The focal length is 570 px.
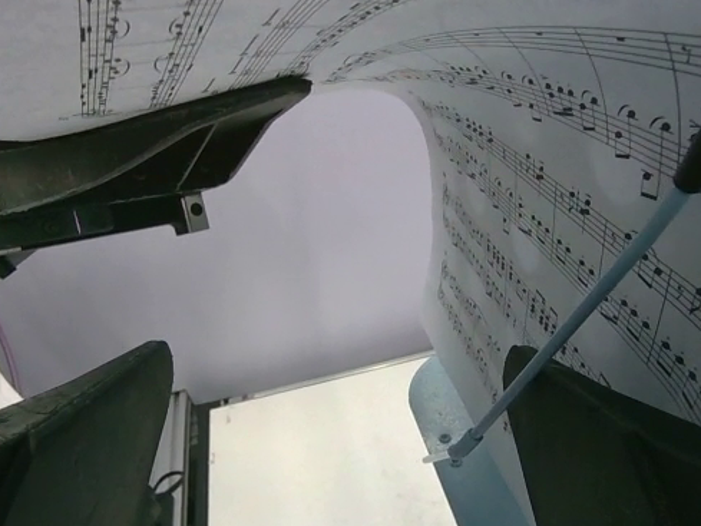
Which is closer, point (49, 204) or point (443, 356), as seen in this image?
point (49, 204)

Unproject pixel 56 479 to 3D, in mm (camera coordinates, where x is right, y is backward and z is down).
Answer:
(-47, -88, 35)

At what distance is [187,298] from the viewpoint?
0.81 metres

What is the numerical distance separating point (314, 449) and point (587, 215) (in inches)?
27.26

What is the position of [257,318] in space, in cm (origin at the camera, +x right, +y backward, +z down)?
(-14.1, -85.4, 8.5)

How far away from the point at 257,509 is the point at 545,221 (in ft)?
2.16

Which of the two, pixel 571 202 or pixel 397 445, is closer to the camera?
pixel 571 202

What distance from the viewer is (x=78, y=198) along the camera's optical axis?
8.55 inches

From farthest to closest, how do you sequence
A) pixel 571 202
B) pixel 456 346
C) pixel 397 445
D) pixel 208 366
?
pixel 208 366
pixel 397 445
pixel 456 346
pixel 571 202

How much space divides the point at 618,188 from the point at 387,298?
0.76 meters

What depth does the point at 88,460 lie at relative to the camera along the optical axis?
9.8 centimetres

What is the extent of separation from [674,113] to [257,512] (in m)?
0.71

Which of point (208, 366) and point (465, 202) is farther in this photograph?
point (208, 366)

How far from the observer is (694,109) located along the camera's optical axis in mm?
99

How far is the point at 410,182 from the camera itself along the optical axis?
781mm

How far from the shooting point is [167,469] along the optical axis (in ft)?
2.52

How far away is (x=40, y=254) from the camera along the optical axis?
0.73 meters

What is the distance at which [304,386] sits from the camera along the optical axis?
0.87 m

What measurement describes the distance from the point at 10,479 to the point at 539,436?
0.10 m

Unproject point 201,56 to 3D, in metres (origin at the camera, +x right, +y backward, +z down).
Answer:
(-0.039, -0.148, -0.054)

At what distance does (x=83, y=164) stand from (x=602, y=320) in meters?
0.17

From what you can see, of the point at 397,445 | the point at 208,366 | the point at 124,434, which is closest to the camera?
the point at 124,434

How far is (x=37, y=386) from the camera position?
2.775 feet
